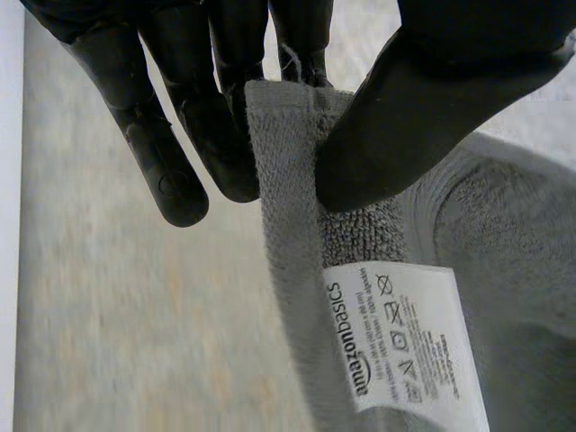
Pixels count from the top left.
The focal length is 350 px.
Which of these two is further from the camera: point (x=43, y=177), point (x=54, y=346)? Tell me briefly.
That's point (x=43, y=177).
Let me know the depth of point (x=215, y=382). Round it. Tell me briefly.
That's 50 cm.
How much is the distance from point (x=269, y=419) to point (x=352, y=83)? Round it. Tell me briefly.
It comes to 63 cm.
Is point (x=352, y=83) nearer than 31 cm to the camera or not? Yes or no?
No.
